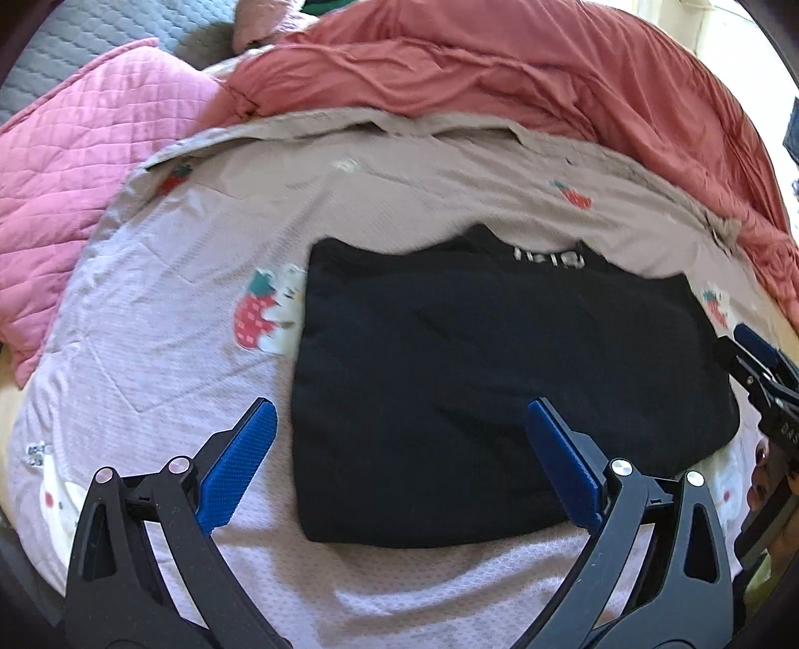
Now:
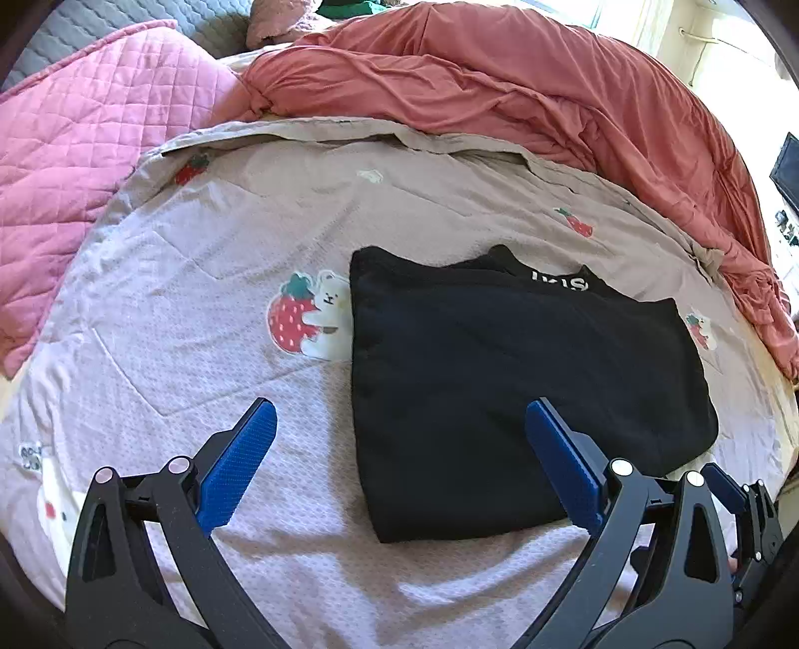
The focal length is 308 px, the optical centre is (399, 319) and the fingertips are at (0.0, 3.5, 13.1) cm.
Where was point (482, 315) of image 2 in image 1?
[443, 301]
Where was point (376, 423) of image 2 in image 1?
[317, 418]
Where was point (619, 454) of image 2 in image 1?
[618, 453]
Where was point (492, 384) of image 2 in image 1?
[450, 378]
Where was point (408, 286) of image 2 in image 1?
[363, 274]
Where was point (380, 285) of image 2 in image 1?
[332, 275]
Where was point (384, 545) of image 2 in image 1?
[320, 546]
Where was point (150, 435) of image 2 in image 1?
[127, 430]
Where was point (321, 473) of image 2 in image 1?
[267, 468]
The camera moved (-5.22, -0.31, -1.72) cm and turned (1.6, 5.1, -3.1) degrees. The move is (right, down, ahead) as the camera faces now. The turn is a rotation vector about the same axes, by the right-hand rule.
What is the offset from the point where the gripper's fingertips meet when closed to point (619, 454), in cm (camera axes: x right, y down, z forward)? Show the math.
Match in image 1: (618, 453)
Lens distortion: too large to triangulate
Estimated depth ~ 17.7 cm
Right of the camera ~ 17.2 cm
Down from the camera ~ 10.5 cm
Offset = (right, down, depth) - fingertips = (17.2, 10.5, 17.7) - (0.0, 3.5, 13.1) = (17.2, 7.0, 4.6) cm
Would the fingertips close on that exact spot? no
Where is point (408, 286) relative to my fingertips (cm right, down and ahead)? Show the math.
Match in image 1: (363, 274)
Lens distortion: small
With the camera's turn undone = (363, 274) rotated by (-1.6, -5.1, 3.1) degrees = (337, 280)
Parallax in x = 337 - 408 = -71 px
Pixels from centre = 337 - 399 = -62 px
Depth = (focal length * move right - pixels from centre * move ahead) / parallax = (308 * (-5.22) - (-62) * (-1.72)) / (-71) = (-1607.76 - 106.64) / (-71) = -1714.4 / (-71) = 24.1 cm
Right of the camera = (x - centre x) * depth / focal length = (408 - 399) * 24.1 / 308 = 0.7 cm
Down from the camera = (y - centre y) * depth / focal length = (286 - 319) * 24.1 / 308 = -2.6 cm
Offset = (right, down, depth) - fingertips = (0.7, -2.6, 24.1) - (0.0, 3.5, 13.1) = (0.7, -6.1, 11.0) cm
Would the fingertips close on that exact spot? no
